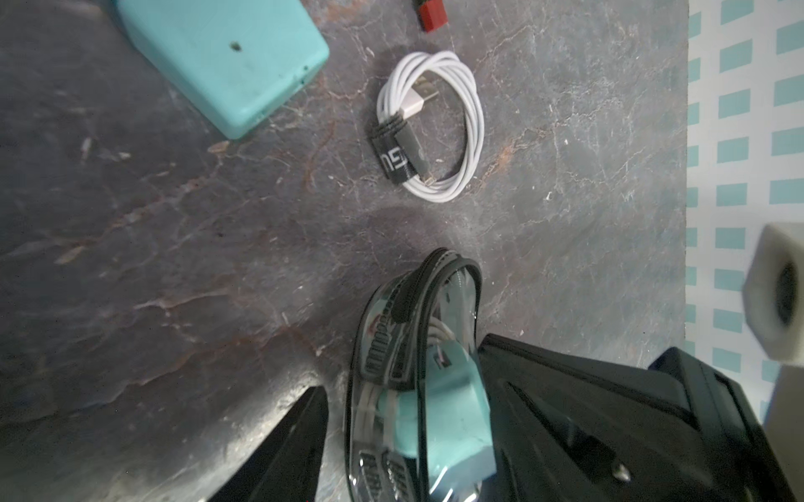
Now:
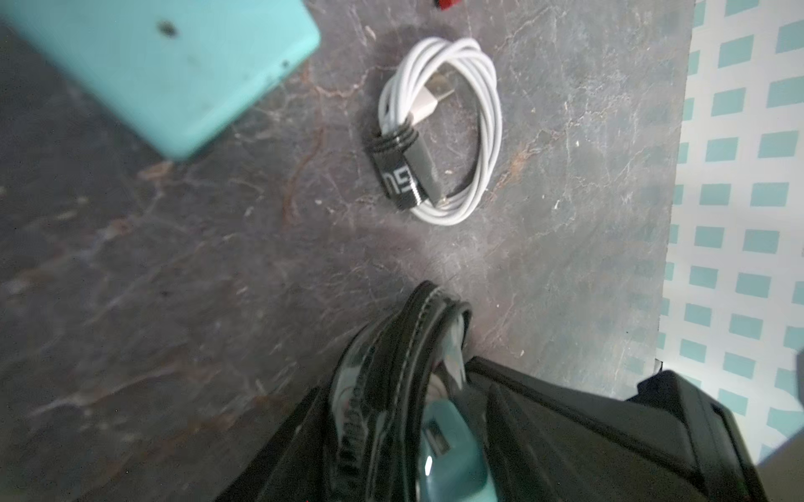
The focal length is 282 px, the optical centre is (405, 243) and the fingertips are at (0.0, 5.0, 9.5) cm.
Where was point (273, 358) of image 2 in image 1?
[296, 296]
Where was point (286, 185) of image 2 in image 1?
[306, 163]
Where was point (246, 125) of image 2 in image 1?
[278, 118]
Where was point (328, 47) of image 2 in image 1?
[337, 63]
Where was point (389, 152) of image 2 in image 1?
[383, 136]
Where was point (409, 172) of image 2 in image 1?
[400, 151]
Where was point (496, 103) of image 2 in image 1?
[477, 103]
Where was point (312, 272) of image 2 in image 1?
[326, 232]
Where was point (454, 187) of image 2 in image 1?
[444, 173]
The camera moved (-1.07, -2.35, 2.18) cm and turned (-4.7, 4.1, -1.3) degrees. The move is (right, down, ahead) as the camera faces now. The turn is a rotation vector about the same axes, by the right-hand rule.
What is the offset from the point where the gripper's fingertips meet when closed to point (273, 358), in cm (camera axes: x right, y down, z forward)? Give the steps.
Match in image 1: (296, 296)
Lens distortion: small
With the camera's turn undone = (296, 296) rotated by (4.7, -4.1, 1.3) degrees = (273, 271)
Parallax in y = 271 − 358 = -87 px
Pixels from centre = 271 − 243 = 28 px
Depth = (focal length × move down − pixels from centre × move ahead) ÷ parallax = (282 × (-2.35) − 28 × 2.18) ÷ (-87) = (-662.7 − 61.04) ÷ (-87) = -723.74 ÷ (-87) = 8.3 cm
Right of the camera ≈ -3.9 cm
Down from the camera ≈ 3.2 cm
Offset = (right, down, depth) − fingertips = (-3.9, 3.2, 8.3) − (0.0, 5.0, 9.5) = (-3.9, -1.8, -1.2) cm
Between the fingers? no
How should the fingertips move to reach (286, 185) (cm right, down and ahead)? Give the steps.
Match in image 1: (306, 163)
Lens distortion: small
With the camera's turn undone = (306, 163) rotated by (4.7, -4.1, 1.3) degrees = (282, 132)
Parallax in y = 132 − 185 = -53 px
Pixels from centre = 132 − 243 = -111 px
Depth = (focal length × move down − pixels from centre × move ahead) ÷ parallax = (282 × (-2.35) − (-111) × 2.18) ÷ (-53) = (-662.7 − (-241.98)) ÷ (-53) = -420.72 ÷ (-53) = 7.9 cm
Right of the camera = (x − centre x) × depth ÷ focal length = (286 − 405) × 7.9 ÷ 282 = -3.3 cm
Down from the camera = (y − centre y) × depth ÷ focal length = (185 − 243) × 7.9 ÷ 282 = -1.6 cm
Offset = (right, down, depth) − fingertips = (-3.3, -1.6, 7.9) − (0.0, 5.0, 9.5) = (-3.3, -6.6, -1.6) cm
Between the fingers? no
